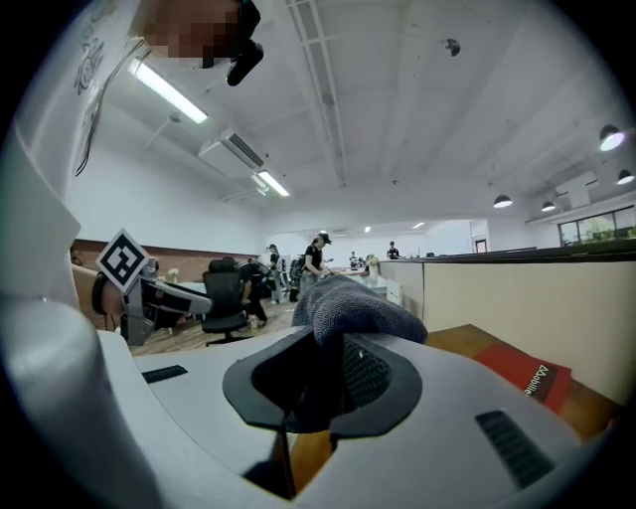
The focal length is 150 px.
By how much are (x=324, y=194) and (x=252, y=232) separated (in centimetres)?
249.7

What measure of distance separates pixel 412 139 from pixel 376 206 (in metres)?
2.037

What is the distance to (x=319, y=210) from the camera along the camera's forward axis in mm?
4513

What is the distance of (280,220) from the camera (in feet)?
15.619

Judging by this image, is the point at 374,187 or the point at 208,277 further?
the point at 374,187

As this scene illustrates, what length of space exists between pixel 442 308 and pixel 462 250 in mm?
5107

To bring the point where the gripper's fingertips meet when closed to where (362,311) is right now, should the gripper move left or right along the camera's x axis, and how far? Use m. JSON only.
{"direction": "right", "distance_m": 0.030}

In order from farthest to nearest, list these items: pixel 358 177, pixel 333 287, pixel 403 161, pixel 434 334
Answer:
pixel 358 177, pixel 403 161, pixel 434 334, pixel 333 287

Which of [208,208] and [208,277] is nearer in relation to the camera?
[208,277]

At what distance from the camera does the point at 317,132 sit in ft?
7.327

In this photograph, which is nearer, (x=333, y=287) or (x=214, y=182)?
(x=333, y=287)

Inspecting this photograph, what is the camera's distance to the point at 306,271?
223.8 cm

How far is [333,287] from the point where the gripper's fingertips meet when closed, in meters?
0.030

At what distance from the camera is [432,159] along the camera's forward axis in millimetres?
3009

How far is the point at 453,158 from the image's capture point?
9.389 ft

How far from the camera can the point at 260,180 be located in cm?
277.4

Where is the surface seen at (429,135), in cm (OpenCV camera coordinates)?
(217.9, -245.7, 228.4)

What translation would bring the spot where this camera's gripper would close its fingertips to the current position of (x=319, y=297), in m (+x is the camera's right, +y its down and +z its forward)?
(0.002, -0.020, 0.001)

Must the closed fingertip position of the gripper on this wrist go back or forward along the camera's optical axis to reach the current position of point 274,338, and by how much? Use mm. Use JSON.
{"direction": "back", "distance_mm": 27}

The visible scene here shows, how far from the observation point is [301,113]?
186.3cm

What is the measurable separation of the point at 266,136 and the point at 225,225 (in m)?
2.290

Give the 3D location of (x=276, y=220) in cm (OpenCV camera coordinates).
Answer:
(-162.5, -108.5, 478.8)

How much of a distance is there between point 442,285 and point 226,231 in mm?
4172

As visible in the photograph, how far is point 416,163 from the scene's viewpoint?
326.0 centimetres

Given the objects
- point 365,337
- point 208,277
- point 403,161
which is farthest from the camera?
point 403,161

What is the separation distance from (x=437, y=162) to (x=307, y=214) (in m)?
4.031

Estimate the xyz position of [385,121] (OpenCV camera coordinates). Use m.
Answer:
(1.081, -2.392, 2.115)
